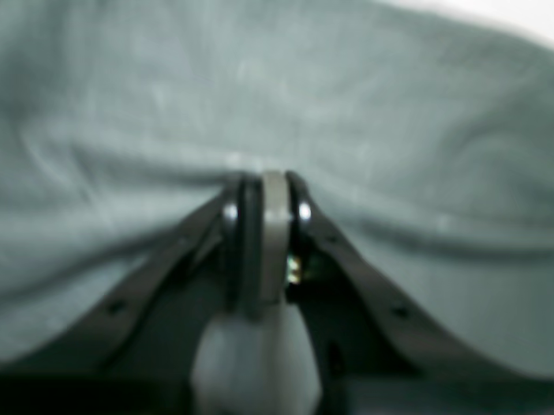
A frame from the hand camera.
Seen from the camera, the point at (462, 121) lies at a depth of 19 centimeters.
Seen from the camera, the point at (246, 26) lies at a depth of 15 centimeters.
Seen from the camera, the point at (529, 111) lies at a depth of 21 centimeters.
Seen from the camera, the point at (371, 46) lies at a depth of 18 centimeters.
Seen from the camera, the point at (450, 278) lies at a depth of 17 centimeters.
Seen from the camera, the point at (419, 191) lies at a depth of 17 centimeters.
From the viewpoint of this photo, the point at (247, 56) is 15 centimeters away.
